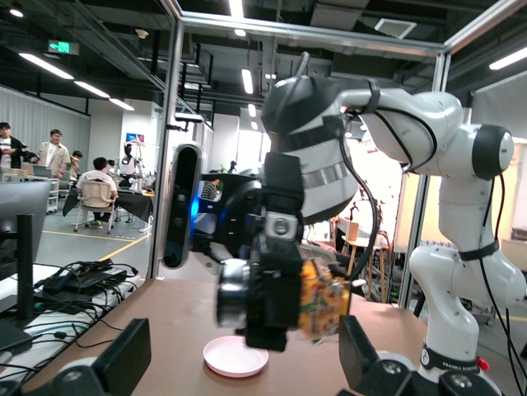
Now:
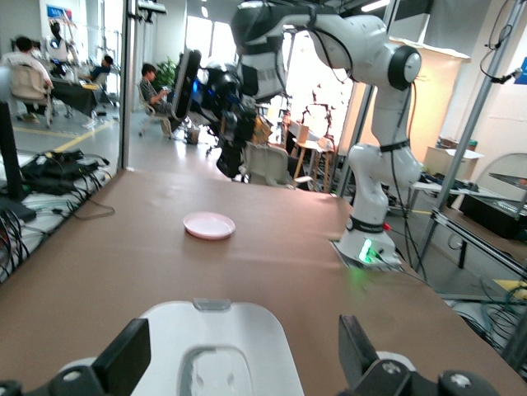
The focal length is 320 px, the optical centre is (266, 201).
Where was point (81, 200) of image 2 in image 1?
[95, 318]
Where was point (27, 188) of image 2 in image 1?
[40, 306]
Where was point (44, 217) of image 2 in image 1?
[41, 344]
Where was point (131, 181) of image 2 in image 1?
[156, 293]
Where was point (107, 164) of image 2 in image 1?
[136, 274]
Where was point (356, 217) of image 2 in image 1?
[434, 349]
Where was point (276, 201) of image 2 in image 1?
hidden
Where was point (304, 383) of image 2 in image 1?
out of view
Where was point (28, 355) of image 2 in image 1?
out of view
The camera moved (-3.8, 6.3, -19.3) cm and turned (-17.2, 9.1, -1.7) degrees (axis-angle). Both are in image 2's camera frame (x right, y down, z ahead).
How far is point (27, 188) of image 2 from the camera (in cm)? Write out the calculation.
In image 1: (40, 306)
Lens distortion: small
Corrected for the turn = (40, 306) rotated by (17.2, -9.1, 1.7) degrees = (-33, 205)
Parallax in x = -33 - 27 = -60 px
Pixels from centre = -33 - 266 = -299 px
Depth = (focal length × move right - pixels from centre × move ahead) / parallax = (320 × (-3.8) - (-299) × (-19.3)) / (-60) = (-1216 - 5770.7) / (-60) = -6986.7 / (-60) = 116.4 cm
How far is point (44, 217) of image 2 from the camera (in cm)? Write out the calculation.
In image 1: (41, 344)
Lens distortion: small
Corrected for the turn = (41, 344) rotated by (17.2, -9.1, 1.7) degrees = (-23, 243)
Parallax in x = -23 - 44 = -67 px
Pixels from centre = -23 - 266 = -289 px
Depth = (focal length × move right - pixels from centre × move ahead) / parallax = (320 × (-3.8) - (-289) × (-19.3)) / (-67) = (-1216 - 5577.7) / (-67) = -6793.7 / (-67) = 101.4 cm
